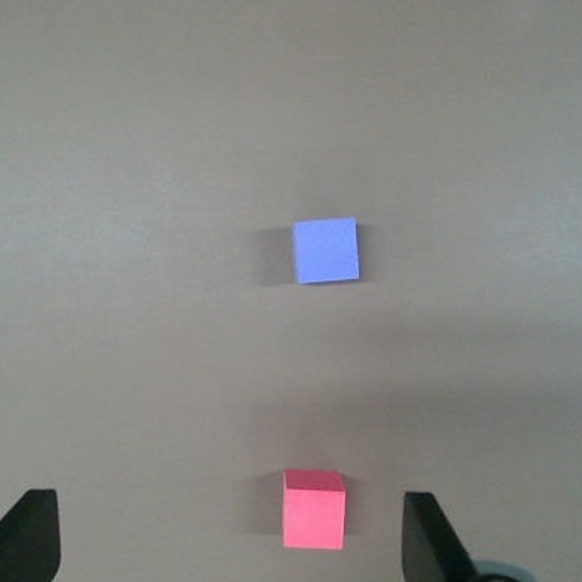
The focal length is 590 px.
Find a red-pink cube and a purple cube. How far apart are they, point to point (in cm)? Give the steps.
Red-pink cube: pixel (314, 493), depth: about 59.7 cm
Purple cube: pixel (324, 245), depth: about 57.8 cm
Offset in the image plane: about 25.3 cm
Depth offset = 59.7 - 57.8 = 1.9 cm
Total distance = sqrt(offset in the image plane^2 + depth offset^2) = sqrt(25.3^2 + 1.9^2) = 25.4 cm
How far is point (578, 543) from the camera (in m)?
0.66
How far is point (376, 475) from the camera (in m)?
0.65
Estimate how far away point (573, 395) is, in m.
0.65
